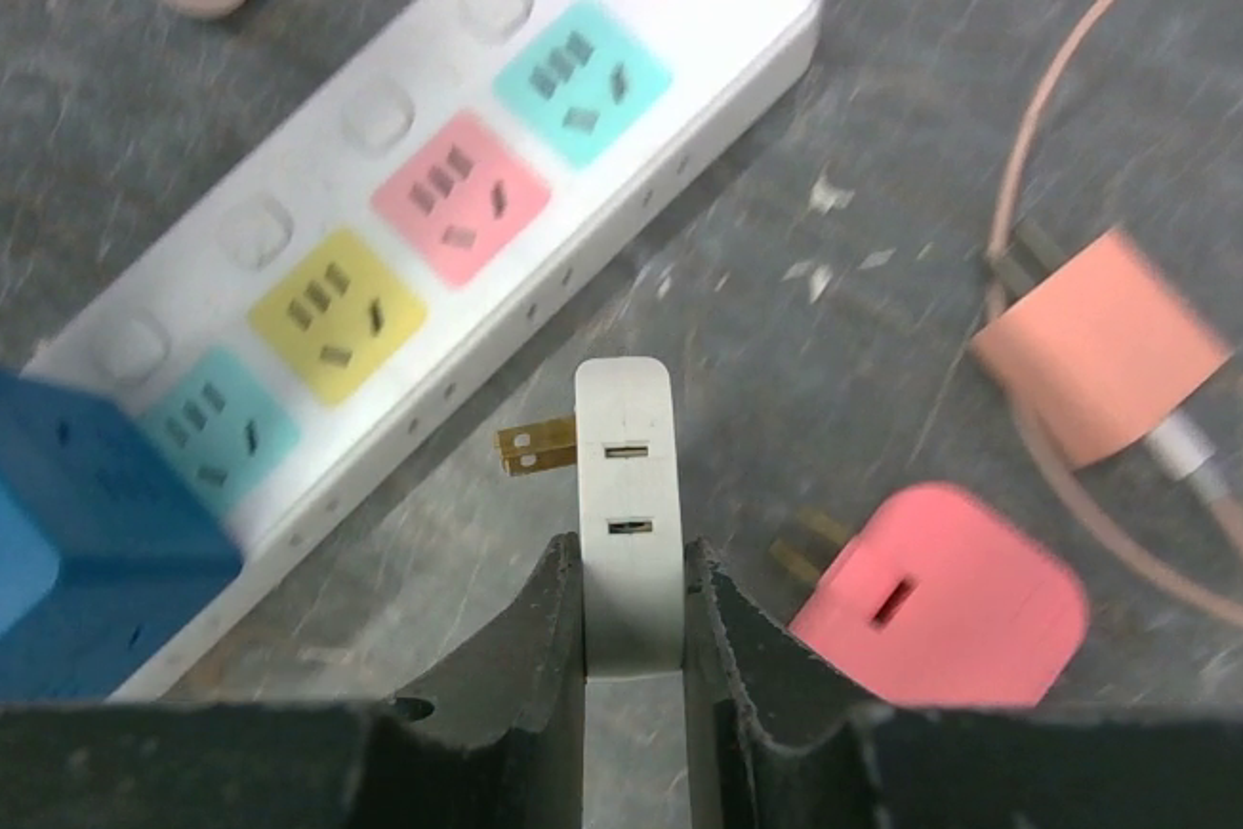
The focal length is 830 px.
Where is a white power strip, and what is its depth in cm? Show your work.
Pixel: (368, 265)
Endpoints: (266, 141), (490, 373)
Apparent span = sqrt((490 - 266)**2 + (373 - 141)**2) = 322 px
True span ~ 8.0 cm
Depth = focal length * true span / apparent span = 830 * 8.0 / 322 = 20.6 cm
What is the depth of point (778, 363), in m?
0.225
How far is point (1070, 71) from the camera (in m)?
0.230
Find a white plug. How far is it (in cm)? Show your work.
Pixel: (631, 544)
Endpoints: (625, 358), (637, 676)
Apparent span = sqrt((637 - 625)**2 + (676 - 358)**2) = 318 px
True span ~ 5.3 cm
Depth = focal length * true span / apparent span = 830 * 5.3 / 318 = 13.8 cm
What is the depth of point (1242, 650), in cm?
21.1
